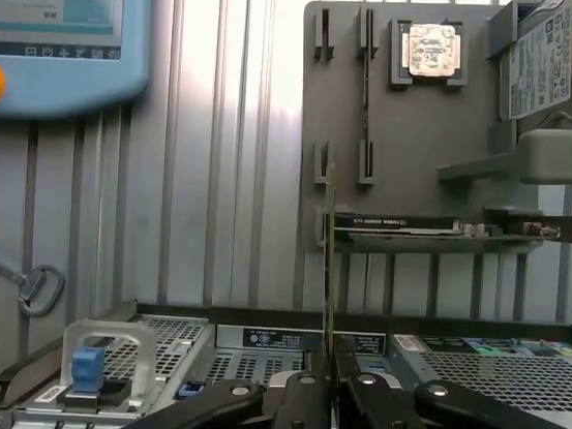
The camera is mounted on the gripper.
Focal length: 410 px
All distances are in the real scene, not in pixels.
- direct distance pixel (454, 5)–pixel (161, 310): 36.8cm.
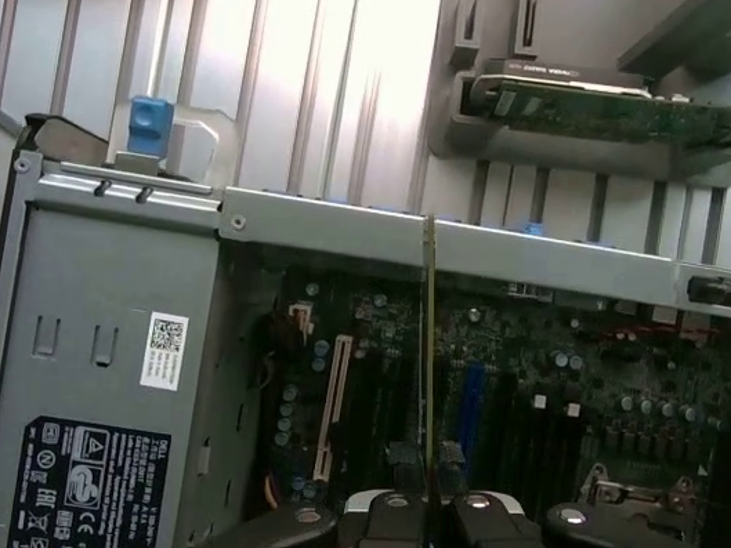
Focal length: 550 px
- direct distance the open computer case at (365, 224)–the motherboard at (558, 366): 19.7cm.
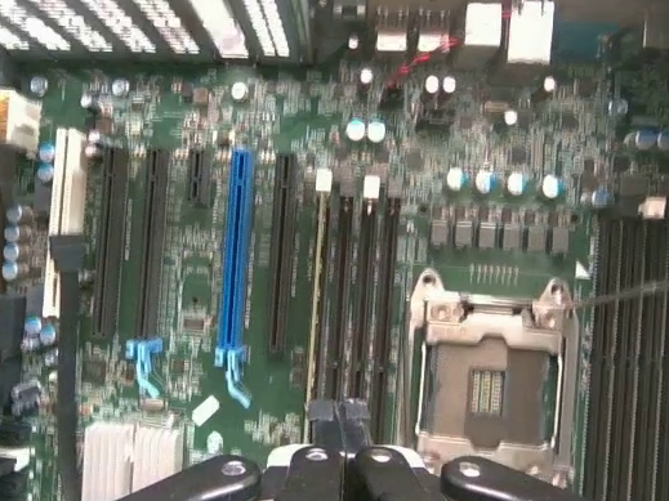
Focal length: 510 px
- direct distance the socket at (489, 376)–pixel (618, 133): 12.3cm.
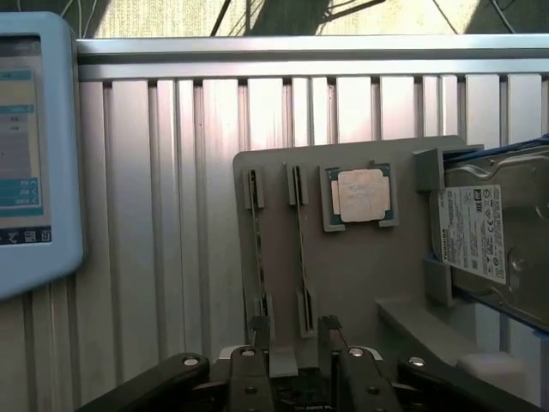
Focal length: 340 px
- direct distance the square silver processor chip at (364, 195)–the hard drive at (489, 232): 9.7cm.
